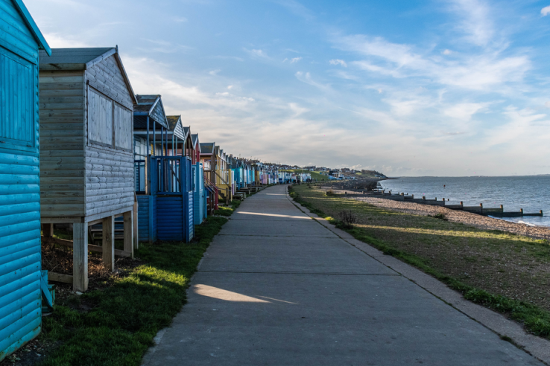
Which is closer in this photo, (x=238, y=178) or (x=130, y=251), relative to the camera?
(x=130, y=251)

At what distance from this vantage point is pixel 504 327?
5823 millimetres

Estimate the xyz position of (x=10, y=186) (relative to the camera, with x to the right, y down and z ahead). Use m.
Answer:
(-3.02, 0.04, 4.26)

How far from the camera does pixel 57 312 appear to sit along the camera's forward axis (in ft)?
18.0

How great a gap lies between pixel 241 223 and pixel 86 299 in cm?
1136

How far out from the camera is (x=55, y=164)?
6.65 metres

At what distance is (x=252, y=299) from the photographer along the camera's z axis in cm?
676

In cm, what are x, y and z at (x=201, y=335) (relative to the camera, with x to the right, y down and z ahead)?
(-98, 201, 513)

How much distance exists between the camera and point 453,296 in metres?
7.35

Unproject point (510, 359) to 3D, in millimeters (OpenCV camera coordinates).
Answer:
(2745, 2071, 4760)

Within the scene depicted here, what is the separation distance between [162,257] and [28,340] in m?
4.99

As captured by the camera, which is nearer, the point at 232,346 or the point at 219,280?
the point at 232,346

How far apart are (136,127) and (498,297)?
1134cm

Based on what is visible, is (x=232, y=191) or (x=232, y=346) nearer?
(x=232, y=346)

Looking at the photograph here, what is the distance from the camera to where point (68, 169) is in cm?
664

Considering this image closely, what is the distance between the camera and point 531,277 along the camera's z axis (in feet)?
31.3

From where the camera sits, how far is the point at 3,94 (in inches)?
165

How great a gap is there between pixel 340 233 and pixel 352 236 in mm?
696

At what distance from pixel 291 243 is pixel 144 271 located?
562 cm

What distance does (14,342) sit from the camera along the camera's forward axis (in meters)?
4.26

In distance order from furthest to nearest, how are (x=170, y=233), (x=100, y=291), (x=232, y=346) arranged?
1. (x=170, y=233)
2. (x=100, y=291)
3. (x=232, y=346)

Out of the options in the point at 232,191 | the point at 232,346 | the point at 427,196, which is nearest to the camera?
the point at 232,346

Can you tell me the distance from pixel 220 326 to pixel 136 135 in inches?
432
